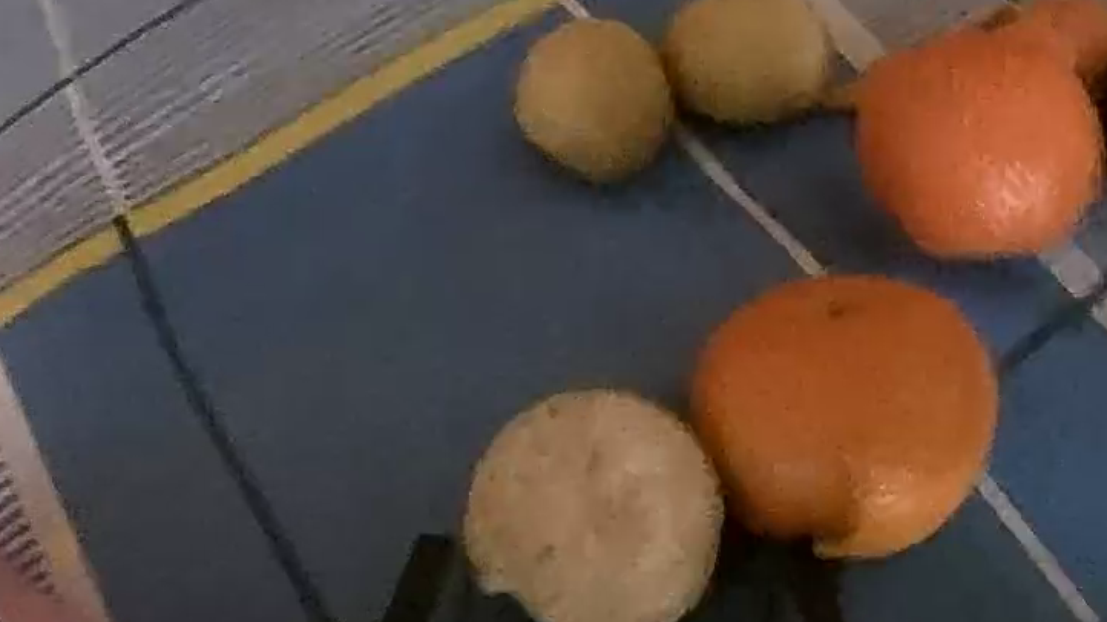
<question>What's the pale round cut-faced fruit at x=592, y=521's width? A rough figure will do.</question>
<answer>about 3 centimeters</answer>
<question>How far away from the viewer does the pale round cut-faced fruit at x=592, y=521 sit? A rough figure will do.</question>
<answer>about 11 centimeters</answer>
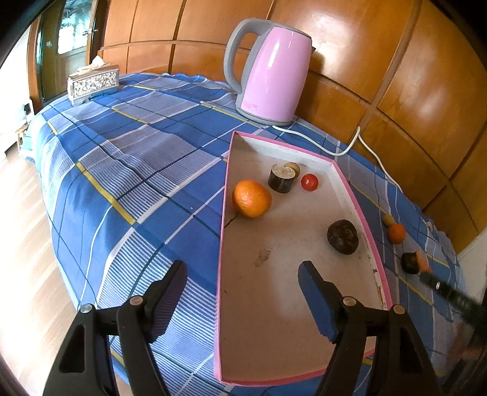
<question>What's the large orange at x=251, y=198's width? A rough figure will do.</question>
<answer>about 4 centimeters</answer>
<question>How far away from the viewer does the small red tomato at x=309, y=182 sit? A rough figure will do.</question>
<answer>about 24 centimeters</answer>
